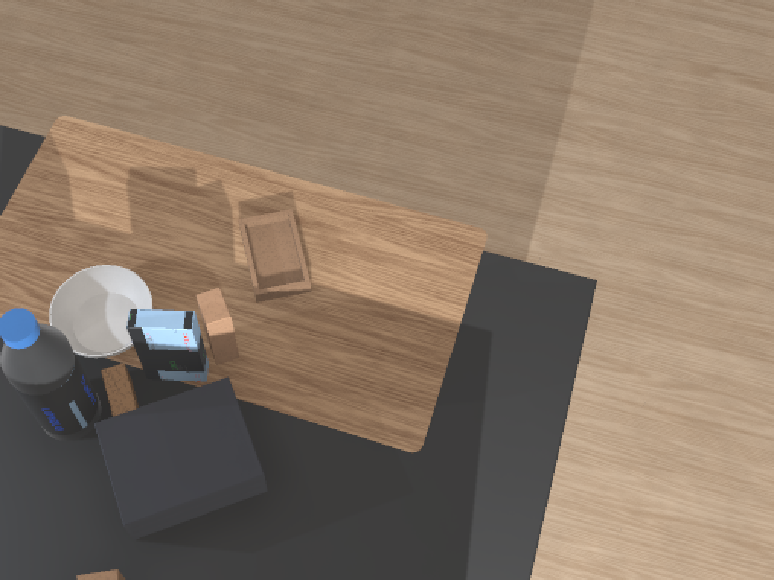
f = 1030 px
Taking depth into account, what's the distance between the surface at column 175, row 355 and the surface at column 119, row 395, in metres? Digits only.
0.065
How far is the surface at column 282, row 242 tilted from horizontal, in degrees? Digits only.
0
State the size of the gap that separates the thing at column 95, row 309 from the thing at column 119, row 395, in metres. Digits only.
0.015
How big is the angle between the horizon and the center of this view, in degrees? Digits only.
61
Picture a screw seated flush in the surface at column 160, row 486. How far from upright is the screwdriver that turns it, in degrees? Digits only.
0
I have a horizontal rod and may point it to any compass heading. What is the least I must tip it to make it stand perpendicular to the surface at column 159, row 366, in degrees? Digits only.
0
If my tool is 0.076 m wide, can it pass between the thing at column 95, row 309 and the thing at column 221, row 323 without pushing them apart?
No
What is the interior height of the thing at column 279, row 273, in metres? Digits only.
0.011
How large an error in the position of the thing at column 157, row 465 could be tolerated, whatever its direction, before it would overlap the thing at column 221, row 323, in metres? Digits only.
0.036
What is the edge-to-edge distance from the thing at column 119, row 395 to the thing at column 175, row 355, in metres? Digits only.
0.015
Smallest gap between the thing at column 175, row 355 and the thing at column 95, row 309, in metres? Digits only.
0.012
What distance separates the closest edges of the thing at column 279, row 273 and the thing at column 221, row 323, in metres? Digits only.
0.039
